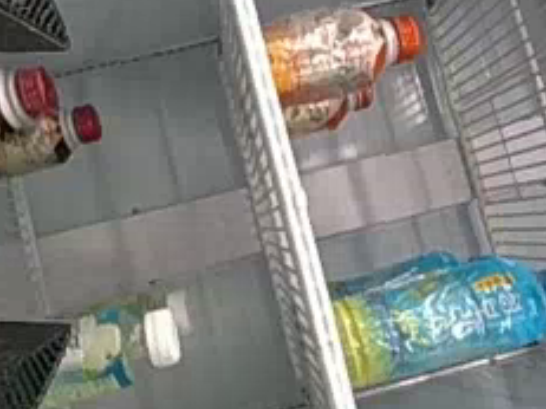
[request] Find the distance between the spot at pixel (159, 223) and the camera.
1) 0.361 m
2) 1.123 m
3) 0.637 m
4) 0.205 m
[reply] 3
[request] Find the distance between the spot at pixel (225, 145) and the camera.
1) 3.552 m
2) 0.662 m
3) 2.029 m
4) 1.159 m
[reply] 2
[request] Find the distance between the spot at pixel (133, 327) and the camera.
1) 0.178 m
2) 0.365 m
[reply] 2
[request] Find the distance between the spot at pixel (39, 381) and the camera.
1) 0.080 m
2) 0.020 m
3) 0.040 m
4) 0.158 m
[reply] 4
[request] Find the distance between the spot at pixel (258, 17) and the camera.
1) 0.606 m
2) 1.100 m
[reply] 1
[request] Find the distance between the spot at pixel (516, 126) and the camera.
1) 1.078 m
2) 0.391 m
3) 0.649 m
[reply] 3
